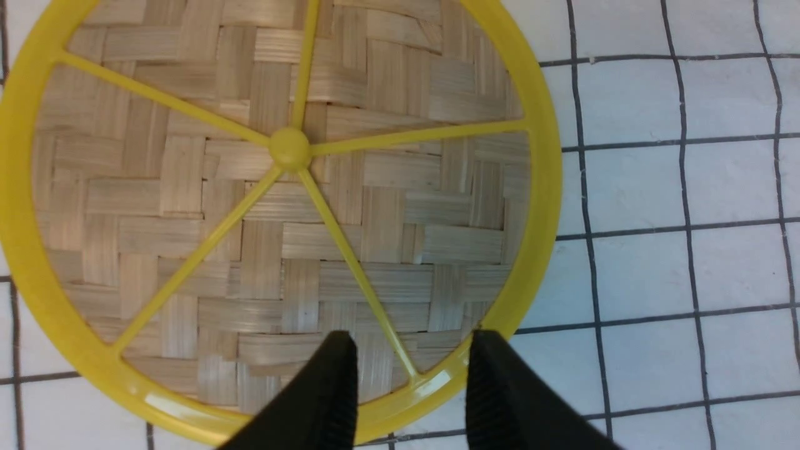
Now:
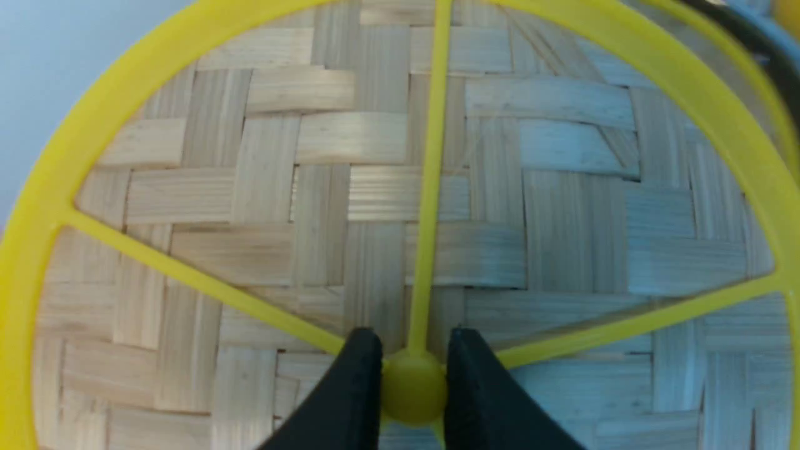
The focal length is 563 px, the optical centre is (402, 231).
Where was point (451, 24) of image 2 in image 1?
out of view
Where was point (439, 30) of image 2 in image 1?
out of view
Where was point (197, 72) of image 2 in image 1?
out of view
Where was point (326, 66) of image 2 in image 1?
out of view
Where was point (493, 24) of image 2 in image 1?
out of view
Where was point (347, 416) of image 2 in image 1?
on the gripper
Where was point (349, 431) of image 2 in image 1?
on the gripper
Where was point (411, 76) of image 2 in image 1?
out of view
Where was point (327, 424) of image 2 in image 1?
on the gripper
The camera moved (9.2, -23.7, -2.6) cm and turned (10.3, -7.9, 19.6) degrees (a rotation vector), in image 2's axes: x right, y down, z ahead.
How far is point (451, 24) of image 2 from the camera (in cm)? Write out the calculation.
Match in image 1: out of view, so can't triangulate
Depth ≈ 13.1 cm
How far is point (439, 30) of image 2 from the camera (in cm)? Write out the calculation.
Match in image 1: out of view, so can't triangulate
Depth ≈ 13.0 cm
